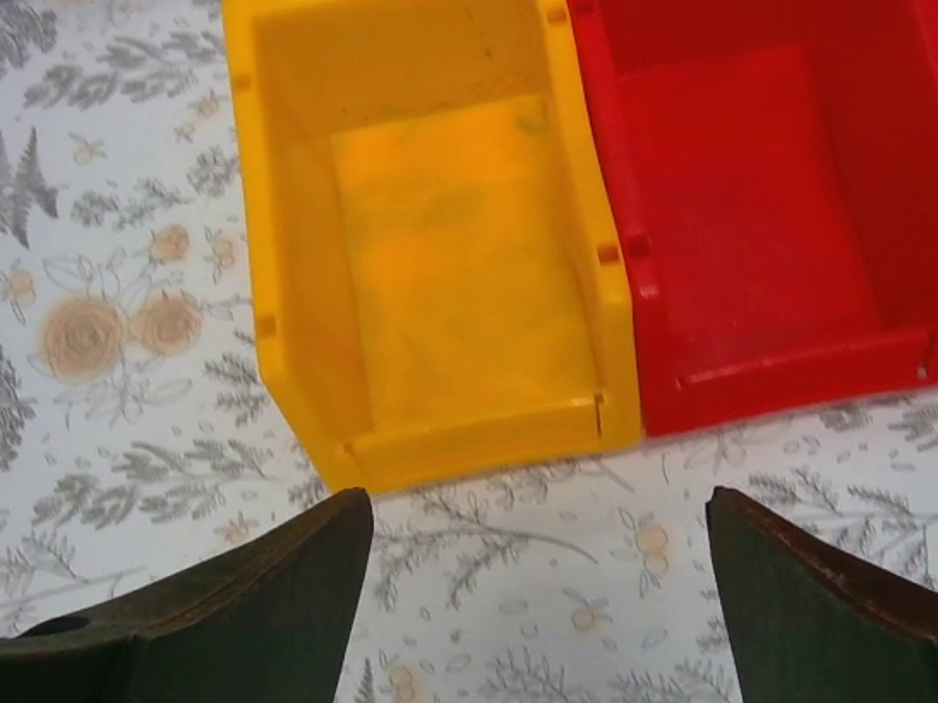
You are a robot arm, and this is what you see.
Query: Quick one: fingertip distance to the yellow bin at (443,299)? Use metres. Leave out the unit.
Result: 0.168
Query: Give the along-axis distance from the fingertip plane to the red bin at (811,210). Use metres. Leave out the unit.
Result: 0.177
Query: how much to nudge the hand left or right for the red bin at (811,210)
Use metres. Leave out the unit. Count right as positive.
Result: 0.117
